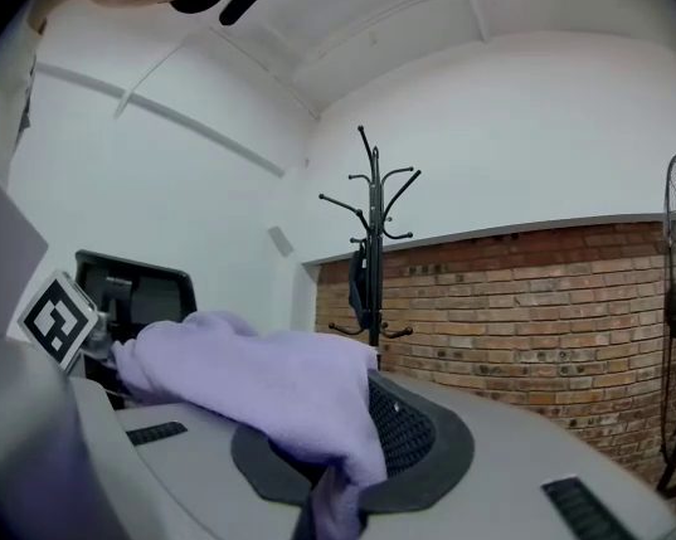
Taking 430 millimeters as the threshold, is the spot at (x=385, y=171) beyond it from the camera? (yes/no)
yes
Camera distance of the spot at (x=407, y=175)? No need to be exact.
~891 millimeters
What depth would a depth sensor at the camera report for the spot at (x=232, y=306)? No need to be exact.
~1069 millimeters
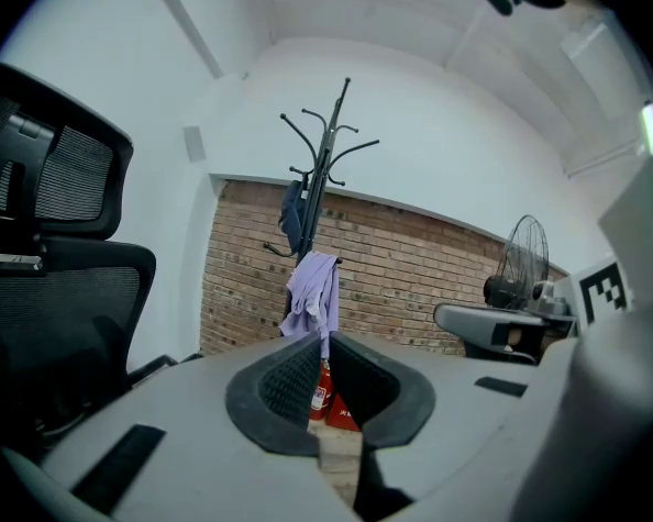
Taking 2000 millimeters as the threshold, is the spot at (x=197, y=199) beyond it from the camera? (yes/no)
no
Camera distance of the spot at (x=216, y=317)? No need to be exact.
~1005 millimeters
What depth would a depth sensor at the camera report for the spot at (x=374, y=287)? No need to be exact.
~979 millimeters
